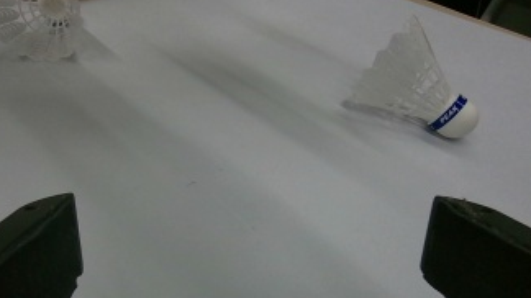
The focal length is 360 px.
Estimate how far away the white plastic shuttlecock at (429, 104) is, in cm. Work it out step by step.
Real size ≈ 8.4 cm
Endpoints: (378, 53), (461, 136)
Size in the image = sqrt((461 - 378)^2 + (136 - 53)^2) = 117 px
Distance from the camera = focal length * real size / size in the image = 360 * 8.4 / 117 = 25.8 cm
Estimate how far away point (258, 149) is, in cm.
21.5
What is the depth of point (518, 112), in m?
0.27
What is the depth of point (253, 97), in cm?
25.1
